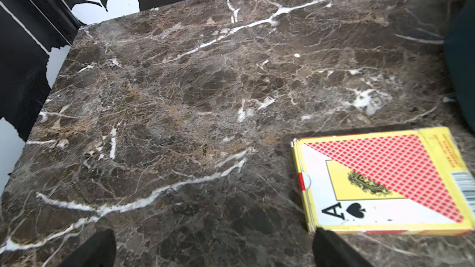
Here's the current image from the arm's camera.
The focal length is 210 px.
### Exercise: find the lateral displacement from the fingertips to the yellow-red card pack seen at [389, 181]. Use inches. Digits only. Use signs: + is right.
4.8

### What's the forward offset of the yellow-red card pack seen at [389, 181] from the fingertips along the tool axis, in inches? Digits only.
2.0

